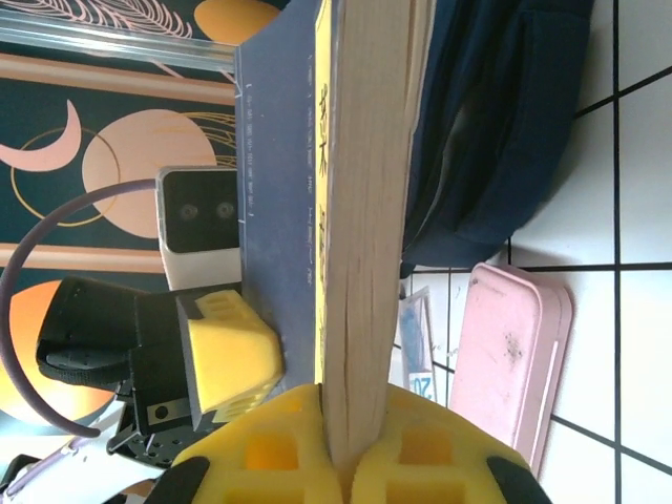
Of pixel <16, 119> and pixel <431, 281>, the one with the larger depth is pixel <16, 119>.
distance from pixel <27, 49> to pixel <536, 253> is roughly 935 millimeters
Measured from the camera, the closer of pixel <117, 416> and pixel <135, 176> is pixel <117, 416>.
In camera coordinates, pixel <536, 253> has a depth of 301 millimeters.
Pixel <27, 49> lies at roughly 763 millimeters from the camera.
